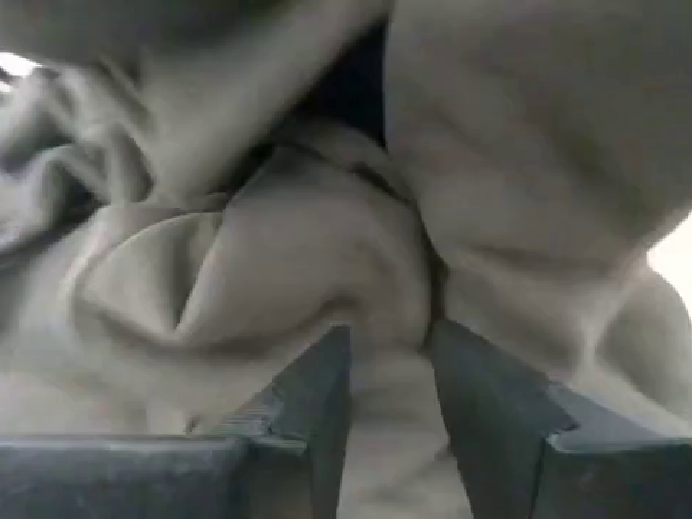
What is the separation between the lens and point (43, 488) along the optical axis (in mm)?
34

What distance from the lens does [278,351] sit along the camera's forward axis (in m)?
0.118

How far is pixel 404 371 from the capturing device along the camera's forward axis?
11.5 cm

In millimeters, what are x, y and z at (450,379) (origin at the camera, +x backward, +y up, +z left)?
(-92, -24, -21)

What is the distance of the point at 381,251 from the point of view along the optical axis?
108 mm

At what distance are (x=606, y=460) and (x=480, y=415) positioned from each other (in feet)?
0.103

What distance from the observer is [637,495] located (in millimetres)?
43

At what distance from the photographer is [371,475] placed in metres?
0.115

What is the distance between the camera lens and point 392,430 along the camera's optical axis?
0.379 ft

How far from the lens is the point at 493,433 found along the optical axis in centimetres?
7.4

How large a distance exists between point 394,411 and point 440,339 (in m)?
0.028

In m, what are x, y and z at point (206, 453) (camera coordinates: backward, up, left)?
(-0.035, -0.015, 0.010)

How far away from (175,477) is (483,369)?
57 mm

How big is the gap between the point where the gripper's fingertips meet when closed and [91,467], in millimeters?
81

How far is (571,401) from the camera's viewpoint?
0.220ft

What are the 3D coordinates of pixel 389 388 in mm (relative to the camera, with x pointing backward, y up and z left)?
(-115, -32, -11)

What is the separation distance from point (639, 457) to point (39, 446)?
0.052 meters

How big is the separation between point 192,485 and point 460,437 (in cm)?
6.5
